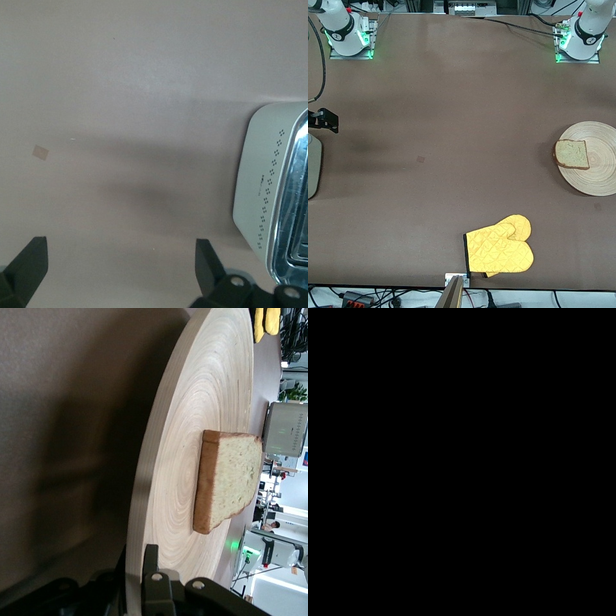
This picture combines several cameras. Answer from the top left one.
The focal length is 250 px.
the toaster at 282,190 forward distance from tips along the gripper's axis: 141 millimetres.
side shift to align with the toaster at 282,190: Right 186 millimetres.
